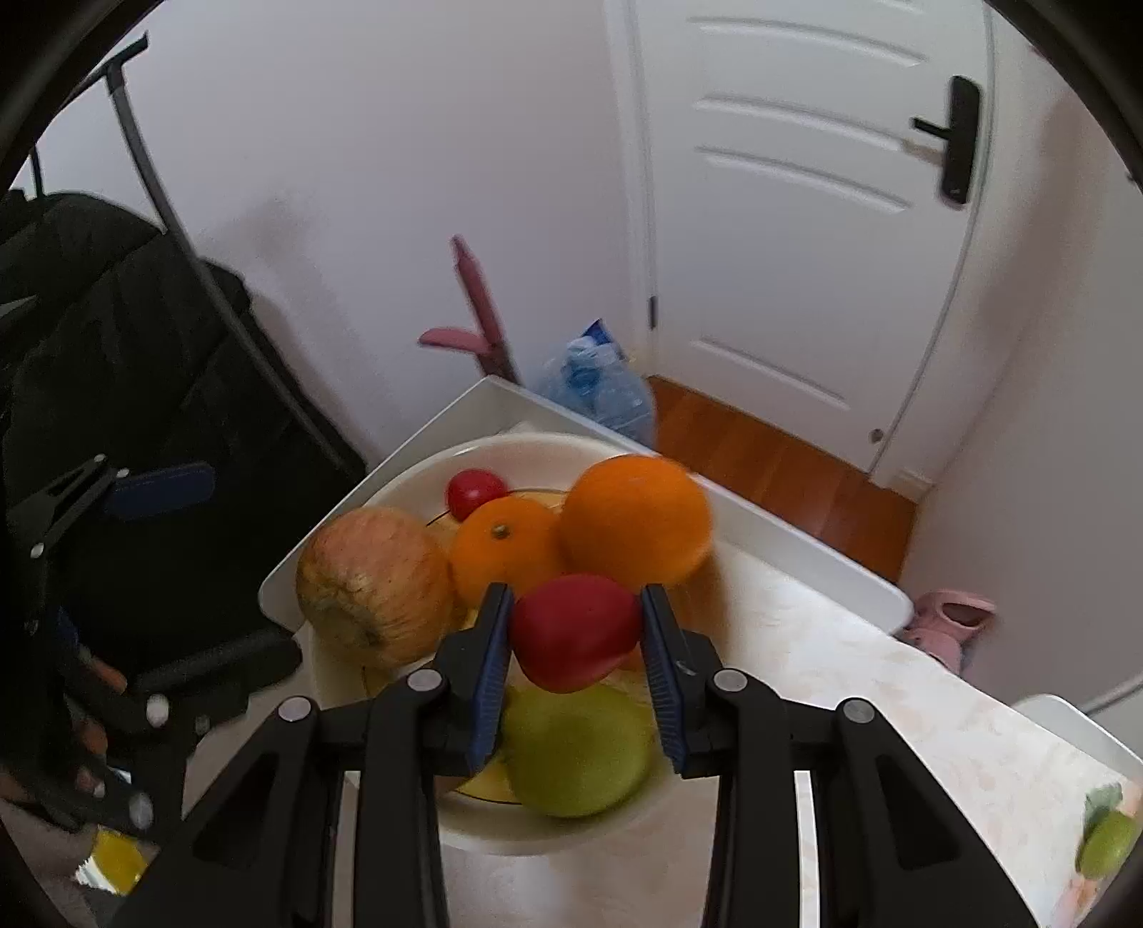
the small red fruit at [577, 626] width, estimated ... 35 millimeters.
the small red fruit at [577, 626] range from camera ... 103 millimeters.
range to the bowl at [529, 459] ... 230 millimeters.
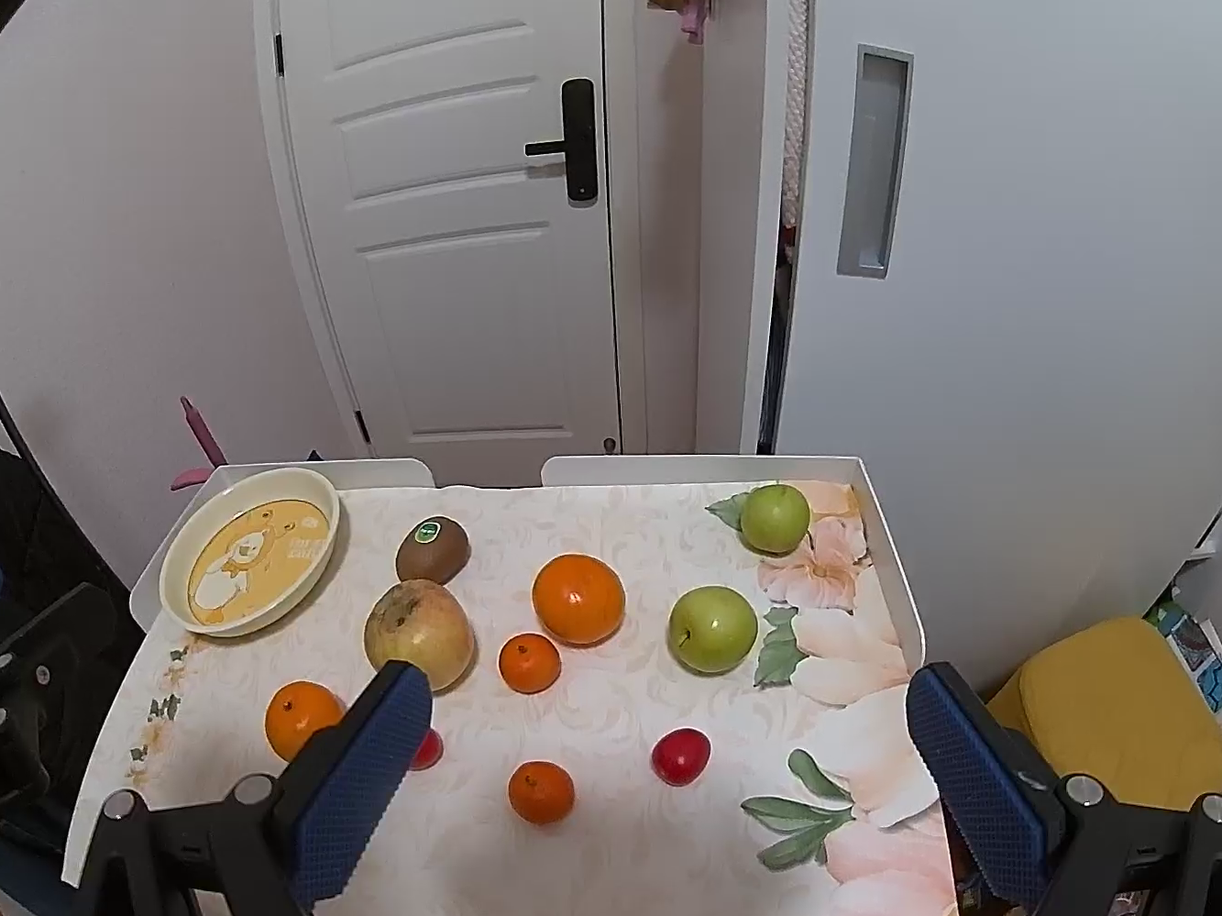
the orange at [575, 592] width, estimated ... 58 millimeters.
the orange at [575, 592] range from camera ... 342 millimeters.
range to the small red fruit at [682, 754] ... 283 millimeters.
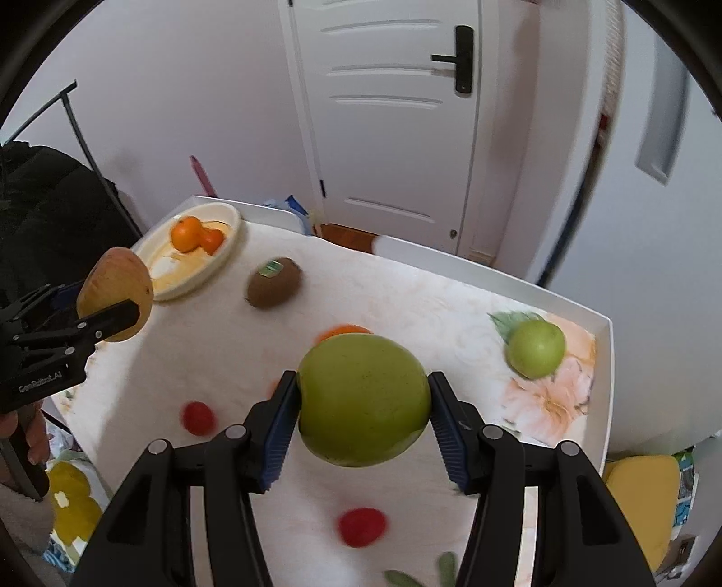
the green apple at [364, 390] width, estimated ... 48 millimeters.
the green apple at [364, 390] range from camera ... 89 millimeters.
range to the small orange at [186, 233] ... 326 millimeters.
